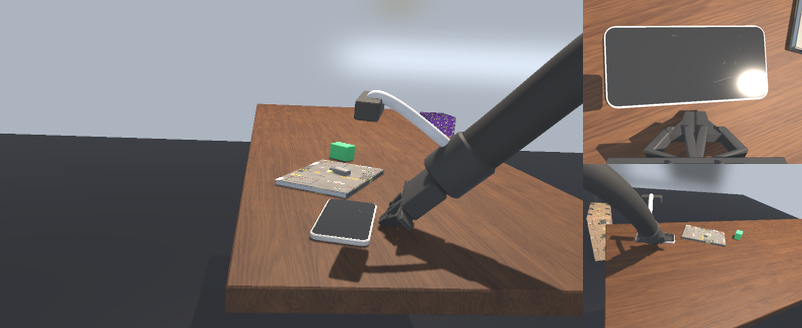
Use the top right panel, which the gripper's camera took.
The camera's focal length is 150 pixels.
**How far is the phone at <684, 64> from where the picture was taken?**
around 5.6 inches

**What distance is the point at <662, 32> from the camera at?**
around 5.5 inches

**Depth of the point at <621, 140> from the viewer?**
around 5.6 inches

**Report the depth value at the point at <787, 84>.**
around 6.4 inches

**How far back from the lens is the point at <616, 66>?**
around 5.3 inches

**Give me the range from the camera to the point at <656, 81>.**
around 5.5 inches

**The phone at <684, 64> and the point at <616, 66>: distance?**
around 2.3 inches

